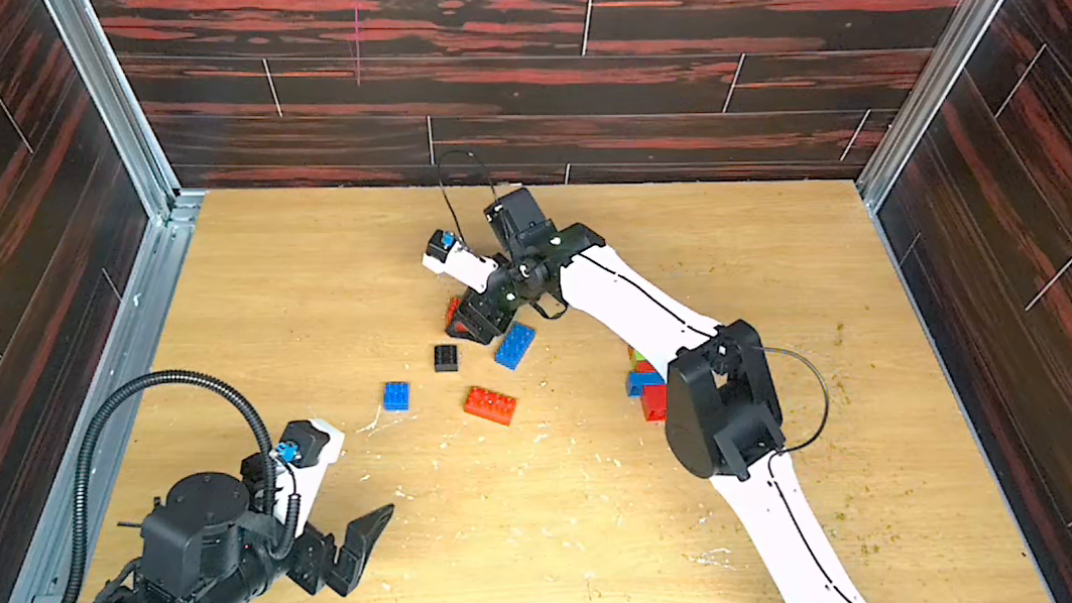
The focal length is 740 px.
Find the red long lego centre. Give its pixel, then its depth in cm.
(480, 403), 96.8 cm
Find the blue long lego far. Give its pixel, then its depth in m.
(513, 349), 1.022 m
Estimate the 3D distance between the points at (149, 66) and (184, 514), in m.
0.76
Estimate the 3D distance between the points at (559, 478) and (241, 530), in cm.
48.3
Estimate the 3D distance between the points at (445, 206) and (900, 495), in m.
0.67
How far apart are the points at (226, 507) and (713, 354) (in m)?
0.44
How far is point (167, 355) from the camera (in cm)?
104.8
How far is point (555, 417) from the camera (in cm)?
97.9
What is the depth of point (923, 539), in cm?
88.1
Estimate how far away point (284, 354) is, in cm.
104.8
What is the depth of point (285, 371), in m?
1.03
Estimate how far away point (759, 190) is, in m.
1.24
